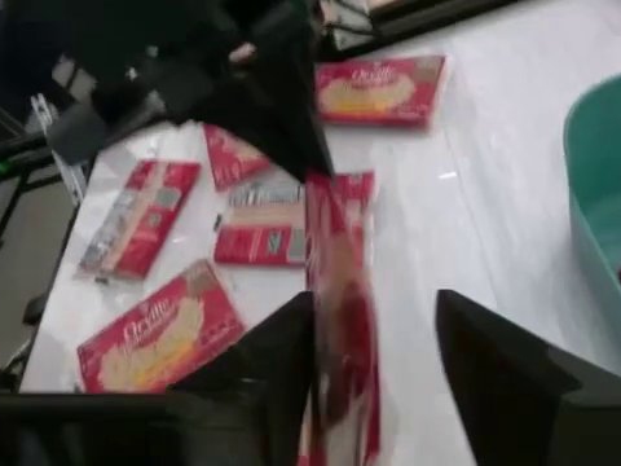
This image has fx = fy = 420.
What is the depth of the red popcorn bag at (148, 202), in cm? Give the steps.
True span ≈ 15.9 cm
Edges: (109, 276), (170, 161)
Span in the image = √((170 − 109)² + (276 − 161)²) = 130 px
Depth = focal length × true span ÷ span in the image = 420 × 15.9 ÷ 130 = 51.4 cm
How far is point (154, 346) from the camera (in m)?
0.395
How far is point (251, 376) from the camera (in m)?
0.062
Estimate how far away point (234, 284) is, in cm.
42.1
